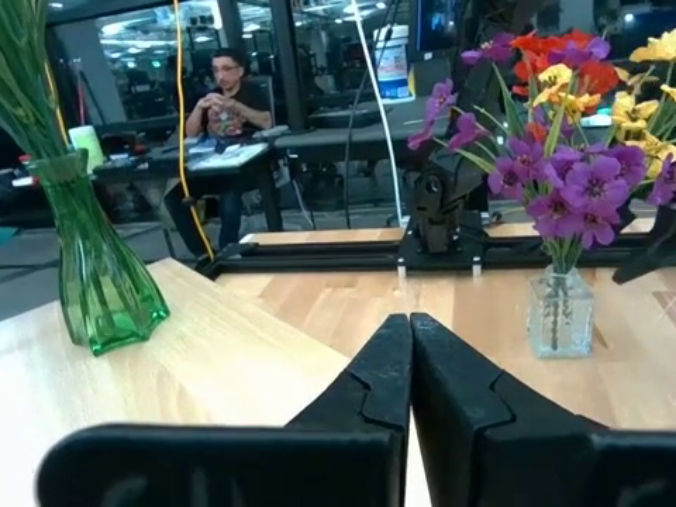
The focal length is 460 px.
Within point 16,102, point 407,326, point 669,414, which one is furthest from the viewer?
point 669,414

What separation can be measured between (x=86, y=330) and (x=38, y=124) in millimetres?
131

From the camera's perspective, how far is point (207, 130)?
9.652ft

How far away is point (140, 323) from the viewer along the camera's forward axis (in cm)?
31.4

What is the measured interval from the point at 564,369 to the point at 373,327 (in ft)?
0.709

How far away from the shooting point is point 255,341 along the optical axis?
296 millimetres

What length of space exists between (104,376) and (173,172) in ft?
6.341

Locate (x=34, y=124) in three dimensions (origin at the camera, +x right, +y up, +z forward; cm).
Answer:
(-17.5, 7.4, 26.8)

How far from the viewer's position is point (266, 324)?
31.5 centimetres

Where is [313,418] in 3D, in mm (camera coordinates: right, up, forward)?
(-3, -22, 61)

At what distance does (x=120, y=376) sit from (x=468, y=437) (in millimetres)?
270

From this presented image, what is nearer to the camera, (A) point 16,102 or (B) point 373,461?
(B) point 373,461

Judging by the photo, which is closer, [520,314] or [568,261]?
[568,261]

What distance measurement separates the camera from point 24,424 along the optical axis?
0.250m

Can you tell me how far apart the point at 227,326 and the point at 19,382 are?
0.131m

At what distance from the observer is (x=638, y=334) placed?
0.470m

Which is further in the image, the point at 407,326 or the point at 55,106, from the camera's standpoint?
the point at 55,106

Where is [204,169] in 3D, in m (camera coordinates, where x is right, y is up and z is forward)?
(-0.587, 0.370, 2.040)

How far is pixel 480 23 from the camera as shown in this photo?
1.665 ft

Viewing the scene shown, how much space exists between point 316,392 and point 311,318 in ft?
1.162

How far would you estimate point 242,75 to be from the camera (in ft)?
9.245

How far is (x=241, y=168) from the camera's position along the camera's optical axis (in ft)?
6.764

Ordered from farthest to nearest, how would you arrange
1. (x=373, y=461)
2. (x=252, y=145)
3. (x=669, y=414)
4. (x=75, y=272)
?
(x=252, y=145) > (x=669, y=414) > (x=75, y=272) > (x=373, y=461)
